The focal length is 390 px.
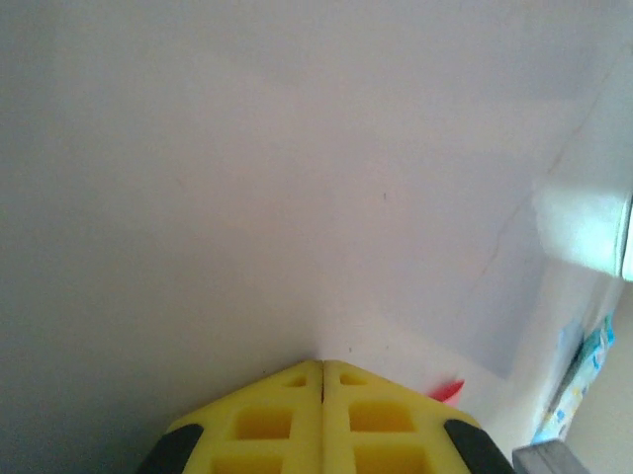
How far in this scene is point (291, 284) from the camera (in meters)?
0.080

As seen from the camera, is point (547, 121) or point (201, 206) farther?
point (547, 121)

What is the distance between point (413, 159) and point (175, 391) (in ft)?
0.241

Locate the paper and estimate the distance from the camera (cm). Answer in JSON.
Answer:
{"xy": [447, 391], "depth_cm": 16.3}

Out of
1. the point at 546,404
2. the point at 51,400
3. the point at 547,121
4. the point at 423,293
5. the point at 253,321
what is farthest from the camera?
the point at 546,404

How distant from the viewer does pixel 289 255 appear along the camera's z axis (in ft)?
0.252

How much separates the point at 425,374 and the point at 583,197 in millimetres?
169

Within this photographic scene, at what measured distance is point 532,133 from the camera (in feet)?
0.481

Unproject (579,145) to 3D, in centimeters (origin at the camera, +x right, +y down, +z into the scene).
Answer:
(13.2, -4.6, 19.4)

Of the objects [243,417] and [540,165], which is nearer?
[243,417]

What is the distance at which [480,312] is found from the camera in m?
0.163

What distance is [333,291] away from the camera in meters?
0.090

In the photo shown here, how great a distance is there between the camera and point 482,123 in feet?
0.382

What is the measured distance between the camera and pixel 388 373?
0.121 meters

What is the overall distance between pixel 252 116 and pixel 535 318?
235 millimetres

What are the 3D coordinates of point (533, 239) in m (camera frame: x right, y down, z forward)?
(0.104, 0.001, 0.185)

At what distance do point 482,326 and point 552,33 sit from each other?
0.382 feet

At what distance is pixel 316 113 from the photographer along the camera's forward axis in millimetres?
71
